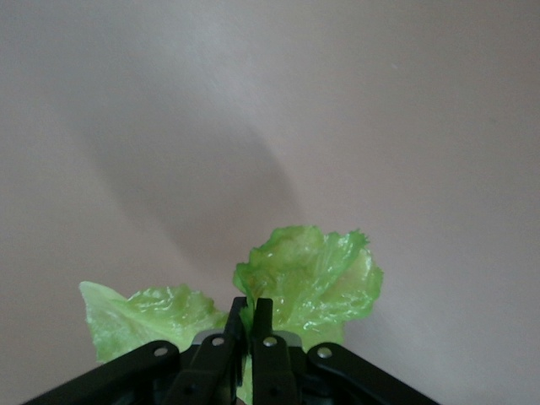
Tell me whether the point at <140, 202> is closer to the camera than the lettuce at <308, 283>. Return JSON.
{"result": false}
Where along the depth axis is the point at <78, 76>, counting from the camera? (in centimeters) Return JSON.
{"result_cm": 31.3}
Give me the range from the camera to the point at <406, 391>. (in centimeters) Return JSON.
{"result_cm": 9.4}
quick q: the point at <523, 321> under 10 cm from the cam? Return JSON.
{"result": false}
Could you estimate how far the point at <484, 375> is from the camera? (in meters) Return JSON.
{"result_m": 0.324}
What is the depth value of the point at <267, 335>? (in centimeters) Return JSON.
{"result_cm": 12.6}
